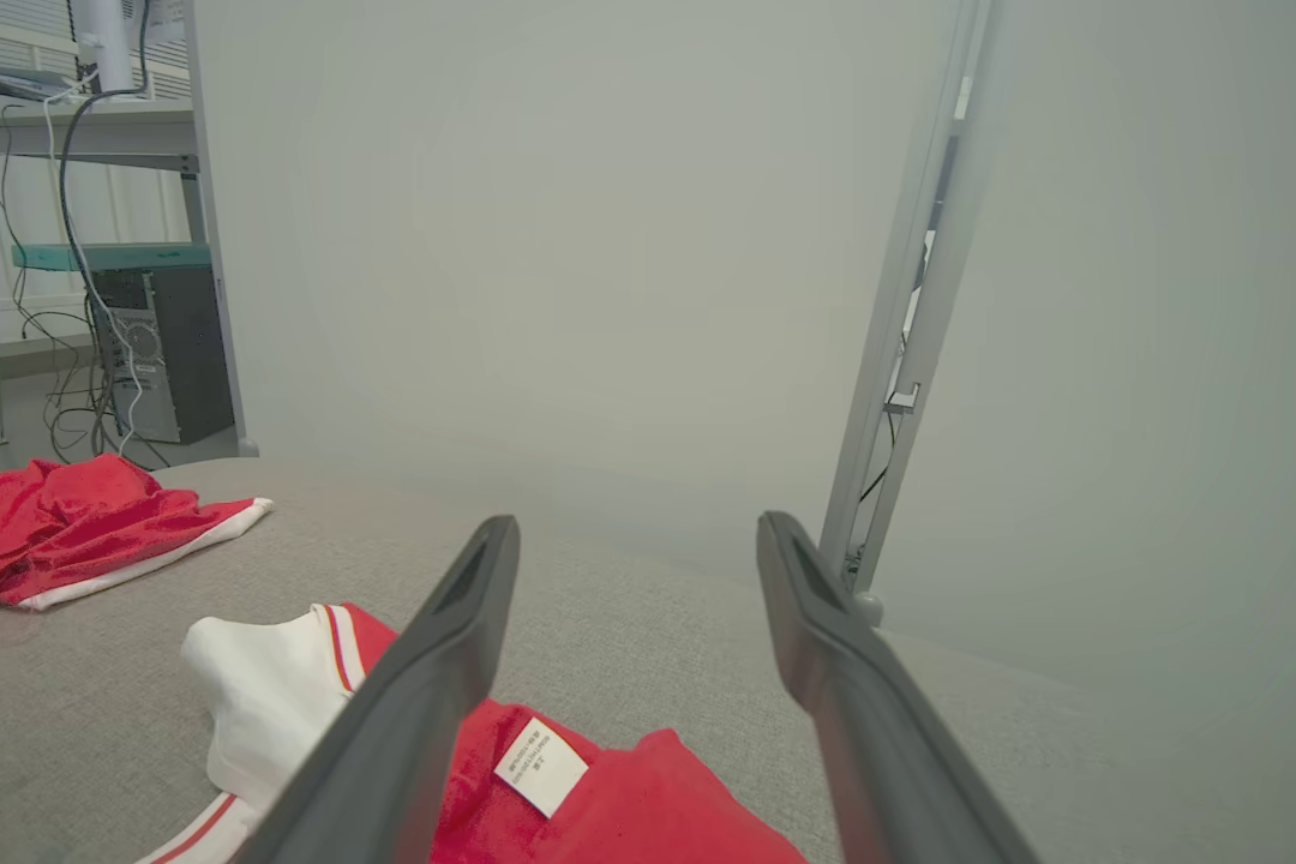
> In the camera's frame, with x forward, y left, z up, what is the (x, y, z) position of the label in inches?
(8.7, 1.3, -4.3)
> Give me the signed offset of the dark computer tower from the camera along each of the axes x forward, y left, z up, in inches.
(50.9, 41.3, 16.0)
